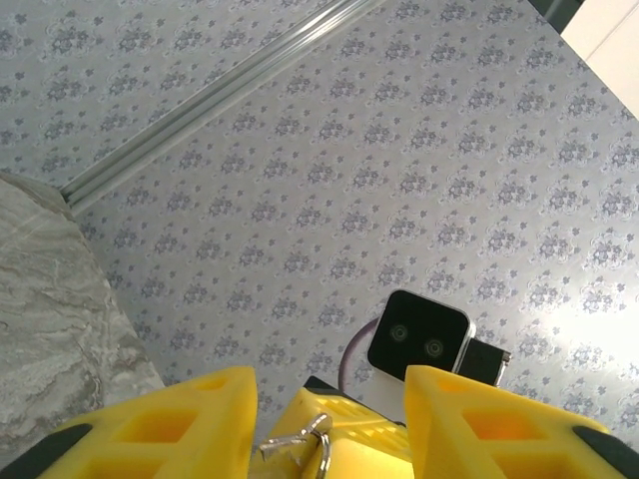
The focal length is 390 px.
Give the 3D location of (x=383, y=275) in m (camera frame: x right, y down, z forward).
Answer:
(0.115, 0.063, 0.677)

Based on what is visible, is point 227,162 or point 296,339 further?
point 227,162

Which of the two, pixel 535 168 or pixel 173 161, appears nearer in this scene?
pixel 535 168

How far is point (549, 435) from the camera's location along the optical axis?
60 mm

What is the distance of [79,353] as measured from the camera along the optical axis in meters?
0.530

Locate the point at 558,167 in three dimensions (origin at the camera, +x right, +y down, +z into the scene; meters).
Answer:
(0.413, -0.124, 0.664)

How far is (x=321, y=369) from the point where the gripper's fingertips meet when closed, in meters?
0.601

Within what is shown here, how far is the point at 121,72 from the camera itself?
2.041 ft

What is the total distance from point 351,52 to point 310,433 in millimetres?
790

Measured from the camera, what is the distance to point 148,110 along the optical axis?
2.396ft

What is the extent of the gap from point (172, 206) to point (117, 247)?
0.138 metres

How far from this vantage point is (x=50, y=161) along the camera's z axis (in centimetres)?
69.1

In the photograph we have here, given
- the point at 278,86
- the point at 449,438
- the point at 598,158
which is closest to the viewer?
the point at 449,438

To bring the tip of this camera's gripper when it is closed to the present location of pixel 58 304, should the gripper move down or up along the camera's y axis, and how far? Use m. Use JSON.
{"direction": "down", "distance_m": 0.058}

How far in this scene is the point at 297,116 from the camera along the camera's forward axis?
75.6 centimetres

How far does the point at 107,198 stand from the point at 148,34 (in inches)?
13.58

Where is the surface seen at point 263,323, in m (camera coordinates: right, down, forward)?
(-0.097, 0.150, 0.697)

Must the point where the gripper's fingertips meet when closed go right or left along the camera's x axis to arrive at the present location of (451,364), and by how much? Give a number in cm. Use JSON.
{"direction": "right", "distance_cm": 5.6}

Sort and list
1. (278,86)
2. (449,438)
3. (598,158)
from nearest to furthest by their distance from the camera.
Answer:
(449,438) < (598,158) < (278,86)

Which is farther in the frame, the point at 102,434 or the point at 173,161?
the point at 173,161

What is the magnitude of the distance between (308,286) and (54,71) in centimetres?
50.5

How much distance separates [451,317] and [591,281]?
0.599 metres

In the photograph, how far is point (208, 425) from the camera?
0.064 meters

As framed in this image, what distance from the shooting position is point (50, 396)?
17.74 inches

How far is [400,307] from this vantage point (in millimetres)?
180

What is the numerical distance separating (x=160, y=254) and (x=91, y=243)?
0.155 metres

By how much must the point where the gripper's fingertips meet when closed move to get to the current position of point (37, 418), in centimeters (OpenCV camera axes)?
(-30.5, 15.9, 32.6)
